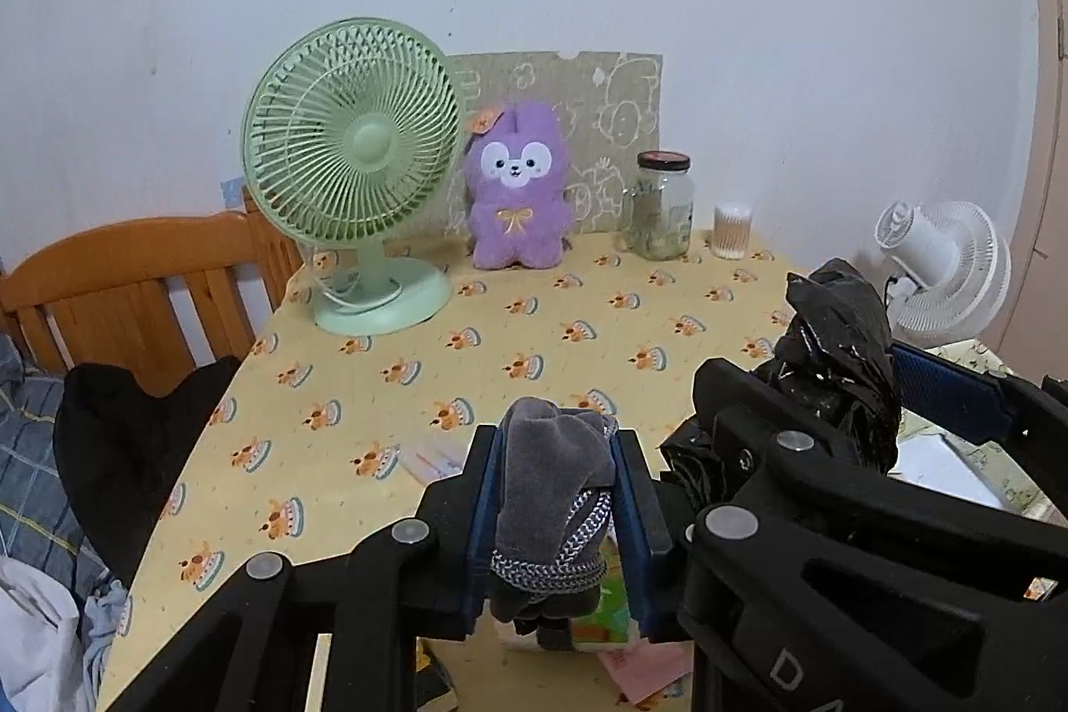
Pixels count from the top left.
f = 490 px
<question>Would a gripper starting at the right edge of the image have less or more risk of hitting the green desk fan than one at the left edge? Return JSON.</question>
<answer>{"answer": "less"}</answer>
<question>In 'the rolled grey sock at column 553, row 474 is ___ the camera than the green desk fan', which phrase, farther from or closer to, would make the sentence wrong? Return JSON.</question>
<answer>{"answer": "farther from"}</answer>
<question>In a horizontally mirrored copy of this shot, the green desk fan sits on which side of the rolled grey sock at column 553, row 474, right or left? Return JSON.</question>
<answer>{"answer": "right"}</answer>
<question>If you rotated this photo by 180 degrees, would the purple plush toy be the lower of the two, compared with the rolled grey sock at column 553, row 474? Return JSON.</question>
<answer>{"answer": "yes"}</answer>
